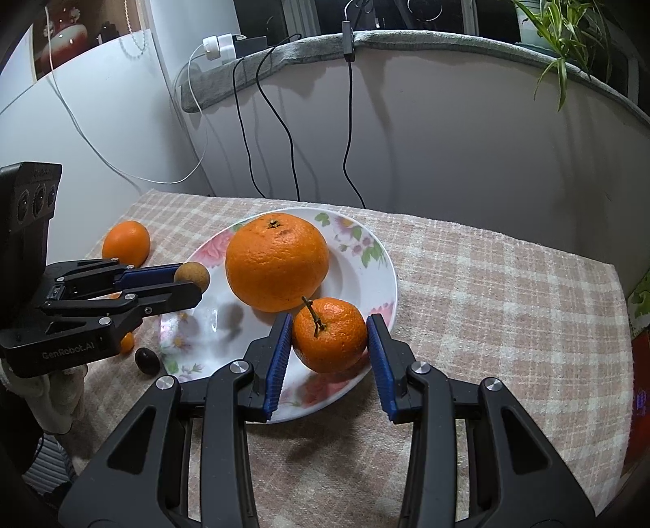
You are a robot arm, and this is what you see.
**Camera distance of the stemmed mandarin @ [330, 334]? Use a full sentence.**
The distance between the camera and the stemmed mandarin @ [330, 334] comes out to 4 inches.

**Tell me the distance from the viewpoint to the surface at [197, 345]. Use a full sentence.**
From the viewpoint of this photo, the surface at [197, 345] is 6 inches away.

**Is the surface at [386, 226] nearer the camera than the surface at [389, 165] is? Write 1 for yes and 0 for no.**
1

